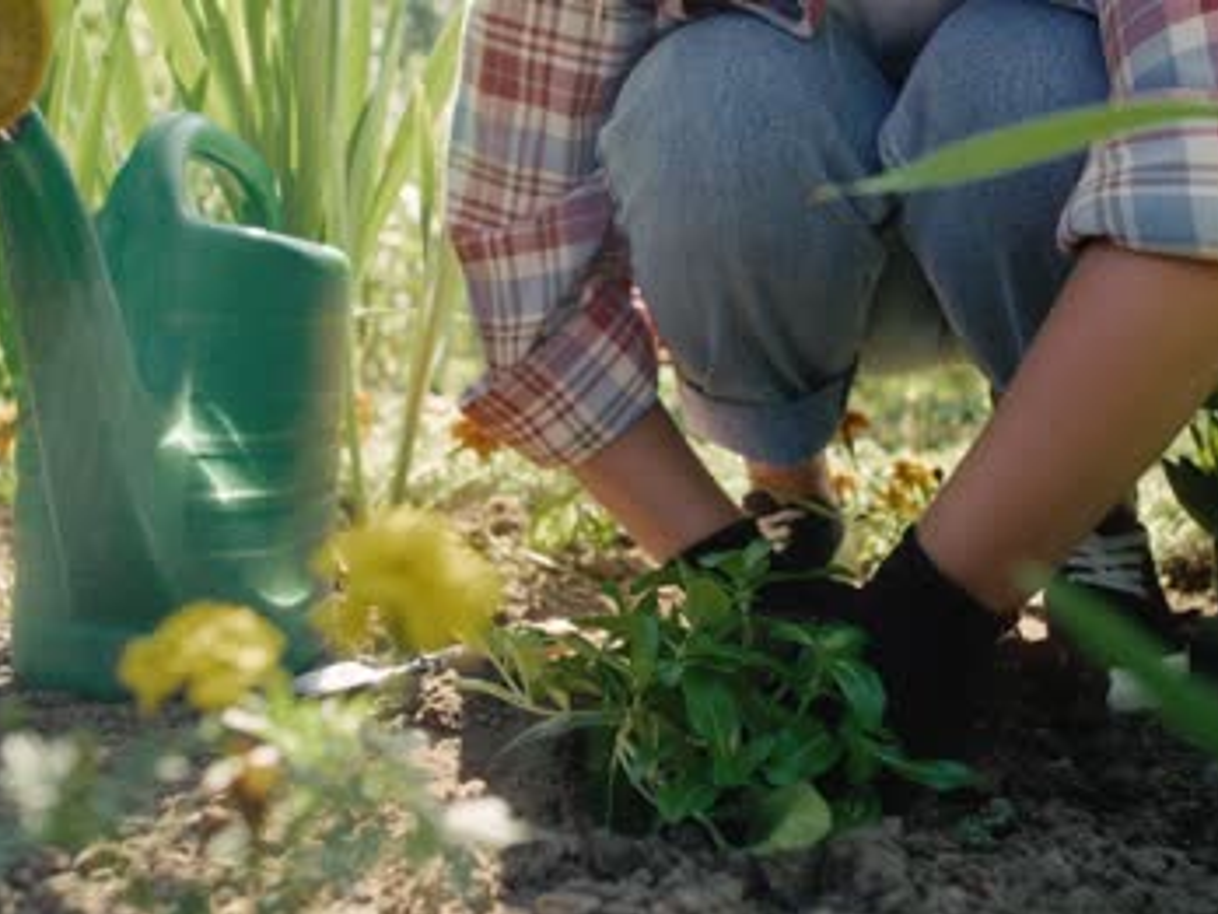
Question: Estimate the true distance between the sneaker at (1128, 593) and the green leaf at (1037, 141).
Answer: 0.97 m

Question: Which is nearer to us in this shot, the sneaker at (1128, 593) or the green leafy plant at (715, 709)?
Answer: the green leafy plant

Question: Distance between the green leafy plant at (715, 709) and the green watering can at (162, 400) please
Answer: 0.46 m

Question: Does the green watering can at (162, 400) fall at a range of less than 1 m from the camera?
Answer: no

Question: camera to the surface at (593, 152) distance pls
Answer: 2.19 m

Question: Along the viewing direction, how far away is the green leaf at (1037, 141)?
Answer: 1.21 m

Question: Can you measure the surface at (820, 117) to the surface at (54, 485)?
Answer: 0.56 m

